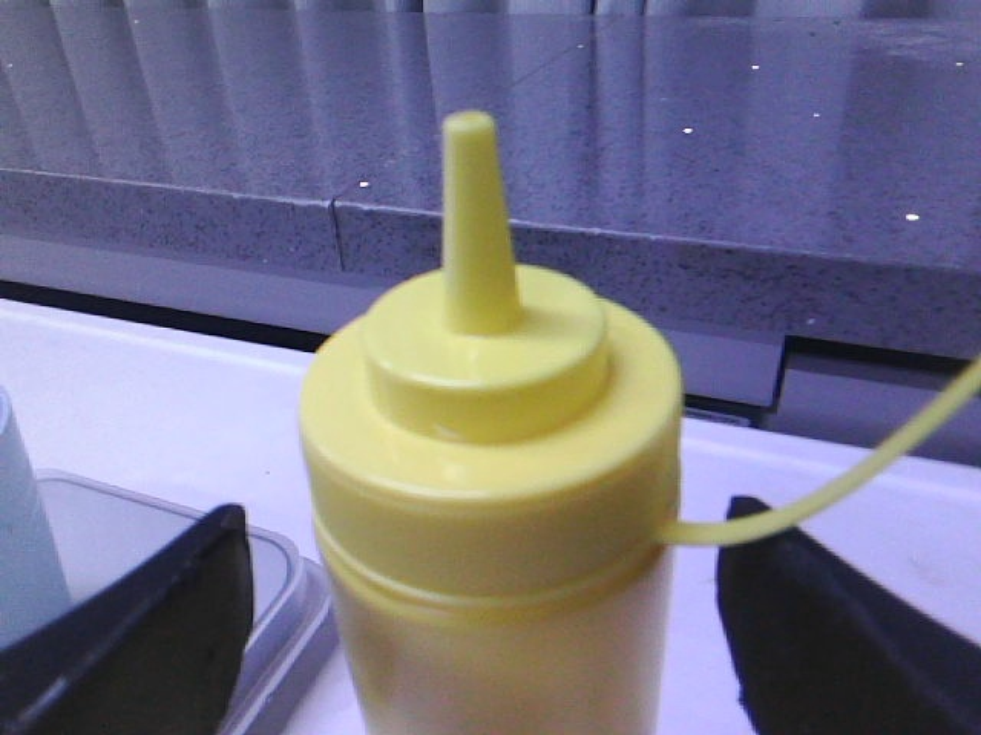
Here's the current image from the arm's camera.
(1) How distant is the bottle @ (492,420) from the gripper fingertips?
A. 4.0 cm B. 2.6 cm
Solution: B.
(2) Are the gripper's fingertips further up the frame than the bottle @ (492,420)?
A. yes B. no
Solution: B.
